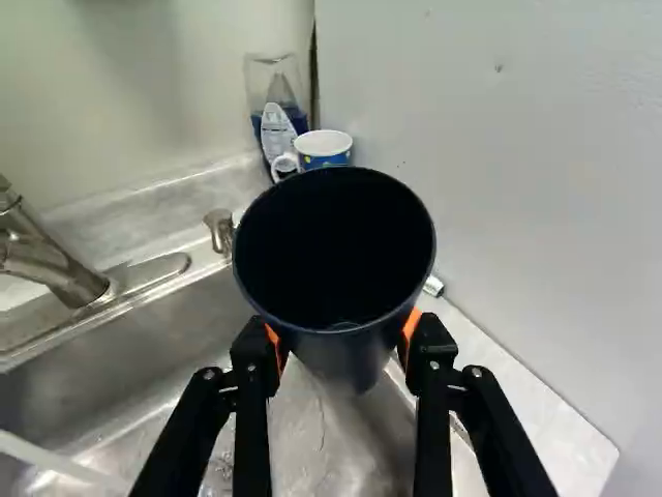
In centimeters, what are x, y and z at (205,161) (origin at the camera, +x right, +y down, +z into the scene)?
(-23.4, -16.8, 42.5)

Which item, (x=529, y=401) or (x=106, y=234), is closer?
(x=529, y=401)

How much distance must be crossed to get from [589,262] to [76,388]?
0.627m

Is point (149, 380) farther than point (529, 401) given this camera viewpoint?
Yes

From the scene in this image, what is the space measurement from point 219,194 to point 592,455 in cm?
60.1

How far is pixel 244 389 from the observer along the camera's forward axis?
0.362 ft

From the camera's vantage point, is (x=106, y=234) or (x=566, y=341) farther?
(x=106, y=234)

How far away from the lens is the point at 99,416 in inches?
14.88

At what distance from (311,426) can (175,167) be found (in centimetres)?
49.3

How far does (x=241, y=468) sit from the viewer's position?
3.24 inches

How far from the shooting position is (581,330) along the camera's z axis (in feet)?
0.730

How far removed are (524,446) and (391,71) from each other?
1.109 feet

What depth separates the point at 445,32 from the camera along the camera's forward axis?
0.215 m

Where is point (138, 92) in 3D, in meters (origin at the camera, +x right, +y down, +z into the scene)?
(-0.272, -0.222, 0.324)

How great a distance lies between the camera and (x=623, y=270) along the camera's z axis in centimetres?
18.0

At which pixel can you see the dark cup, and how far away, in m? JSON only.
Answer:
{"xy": [335, 255], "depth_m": 0.160}

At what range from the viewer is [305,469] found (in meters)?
0.384

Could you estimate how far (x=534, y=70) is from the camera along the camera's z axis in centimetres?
17.7
